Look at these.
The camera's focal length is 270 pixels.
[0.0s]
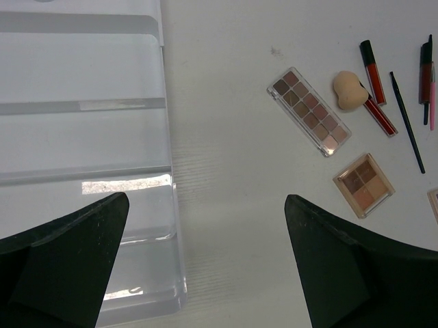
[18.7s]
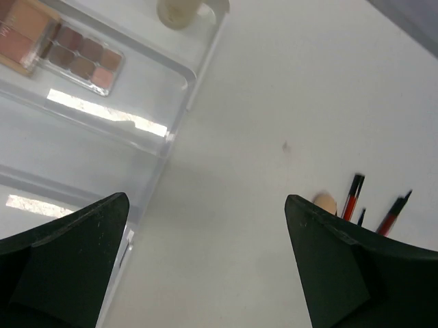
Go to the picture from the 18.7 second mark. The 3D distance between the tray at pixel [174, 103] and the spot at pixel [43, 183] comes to 171 millimeters.
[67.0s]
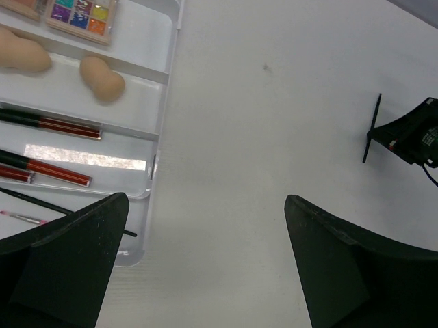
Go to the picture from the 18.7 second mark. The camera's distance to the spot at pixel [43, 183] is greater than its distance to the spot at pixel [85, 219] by 183 millimeters.
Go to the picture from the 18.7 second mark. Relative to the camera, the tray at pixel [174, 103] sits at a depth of 320 millimeters.
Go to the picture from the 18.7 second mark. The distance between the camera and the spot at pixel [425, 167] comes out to 490 millimeters.
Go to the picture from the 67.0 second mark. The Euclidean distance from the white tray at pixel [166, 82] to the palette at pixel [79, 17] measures 122 millimeters.
